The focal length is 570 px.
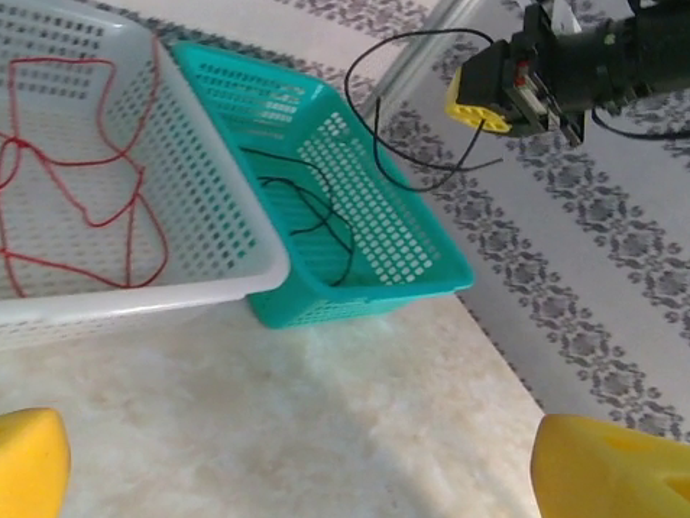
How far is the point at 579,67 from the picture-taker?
1.300 ft

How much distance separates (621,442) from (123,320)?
353mm

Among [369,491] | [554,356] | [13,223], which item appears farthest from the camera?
[554,356]

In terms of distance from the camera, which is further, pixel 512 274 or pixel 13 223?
pixel 512 274

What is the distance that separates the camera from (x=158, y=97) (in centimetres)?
53.3

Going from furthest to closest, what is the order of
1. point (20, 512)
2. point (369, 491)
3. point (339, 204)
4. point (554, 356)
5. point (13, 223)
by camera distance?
point (554, 356), point (339, 204), point (369, 491), point (13, 223), point (20, 512)

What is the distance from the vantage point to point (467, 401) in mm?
666

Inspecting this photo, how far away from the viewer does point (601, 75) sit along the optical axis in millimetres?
390

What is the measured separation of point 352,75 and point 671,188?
45.7cm

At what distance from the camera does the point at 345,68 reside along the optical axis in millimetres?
848

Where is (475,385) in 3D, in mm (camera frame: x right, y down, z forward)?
(152, 149, 694)

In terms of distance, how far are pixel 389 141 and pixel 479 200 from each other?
7.45 inches

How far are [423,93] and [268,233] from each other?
1.779 feet

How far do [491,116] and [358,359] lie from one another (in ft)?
0.92

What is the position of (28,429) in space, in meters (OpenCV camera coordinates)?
(-0.046, 0.025, 0.080)

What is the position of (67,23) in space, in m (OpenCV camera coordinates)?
(-0.263, -0.223, 0.508)

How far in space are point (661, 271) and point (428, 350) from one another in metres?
0.30

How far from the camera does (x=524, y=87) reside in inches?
15.70

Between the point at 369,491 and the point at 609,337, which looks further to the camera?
the point at 609,337

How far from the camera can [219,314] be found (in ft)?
1.70

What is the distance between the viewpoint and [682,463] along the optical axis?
0.257 ft

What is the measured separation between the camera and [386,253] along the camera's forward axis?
693mm
